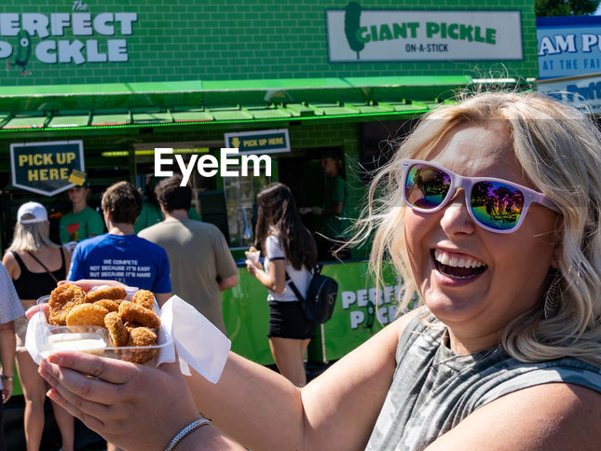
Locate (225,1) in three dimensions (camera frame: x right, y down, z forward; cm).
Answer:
(-93, -279, 1005)

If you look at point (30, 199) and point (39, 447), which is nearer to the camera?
point (39, 447)

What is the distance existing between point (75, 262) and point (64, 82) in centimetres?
522

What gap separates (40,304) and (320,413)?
720 millimetres

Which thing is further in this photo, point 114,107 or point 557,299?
point 114,107

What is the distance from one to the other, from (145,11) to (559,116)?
884 cm

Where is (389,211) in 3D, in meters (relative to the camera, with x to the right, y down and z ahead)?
(0.21, -0.04, 1.98)

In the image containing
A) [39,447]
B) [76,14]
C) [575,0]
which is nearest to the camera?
[39,447]

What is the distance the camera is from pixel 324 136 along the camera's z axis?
1108 cm

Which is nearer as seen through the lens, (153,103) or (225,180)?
(153,103)

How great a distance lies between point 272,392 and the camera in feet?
6.42

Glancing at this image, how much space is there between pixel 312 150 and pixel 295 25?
1743mm

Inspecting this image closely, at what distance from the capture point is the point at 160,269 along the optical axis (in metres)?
5.06

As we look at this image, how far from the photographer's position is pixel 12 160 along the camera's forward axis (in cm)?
808

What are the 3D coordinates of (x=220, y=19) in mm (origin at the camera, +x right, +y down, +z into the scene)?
(-995, -2561, 10033)

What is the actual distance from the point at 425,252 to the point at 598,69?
1903cm

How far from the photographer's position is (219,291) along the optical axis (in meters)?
5.94

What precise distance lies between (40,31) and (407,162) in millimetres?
8691

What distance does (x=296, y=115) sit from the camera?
8577 mm

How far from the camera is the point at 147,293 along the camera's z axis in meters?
1.93

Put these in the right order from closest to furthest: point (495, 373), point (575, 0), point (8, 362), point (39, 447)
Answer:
point (495, 373) < point (8, 362) < point (39, 447) < point (575, 0)

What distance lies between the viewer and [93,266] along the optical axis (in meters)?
4.89

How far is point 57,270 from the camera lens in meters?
6.40
